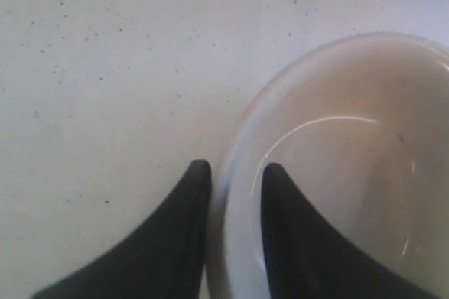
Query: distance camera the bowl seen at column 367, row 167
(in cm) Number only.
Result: 16.3
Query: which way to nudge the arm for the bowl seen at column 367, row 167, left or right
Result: right
